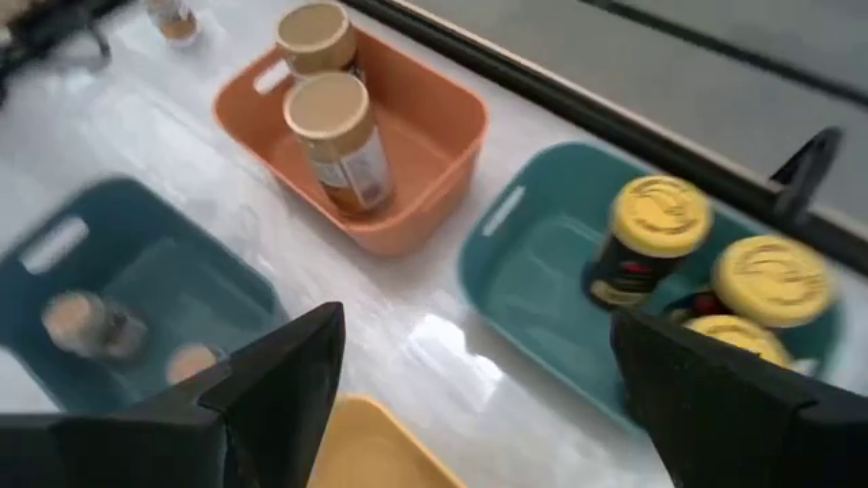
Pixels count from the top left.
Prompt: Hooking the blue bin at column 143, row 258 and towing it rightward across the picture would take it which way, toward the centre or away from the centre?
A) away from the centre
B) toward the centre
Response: B

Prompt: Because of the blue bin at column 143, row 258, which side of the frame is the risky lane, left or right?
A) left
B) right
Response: A

